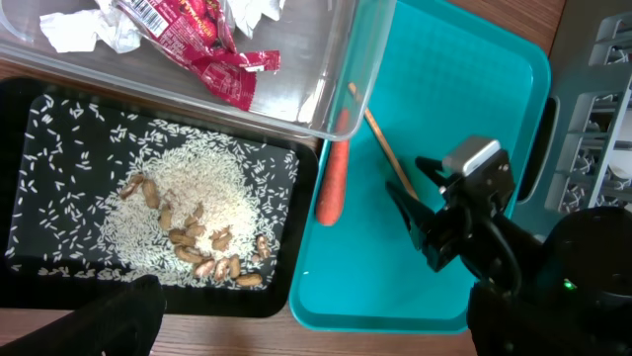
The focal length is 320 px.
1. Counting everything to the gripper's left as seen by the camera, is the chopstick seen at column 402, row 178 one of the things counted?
No.
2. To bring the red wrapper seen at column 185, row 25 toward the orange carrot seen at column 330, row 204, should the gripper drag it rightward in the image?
Yes.
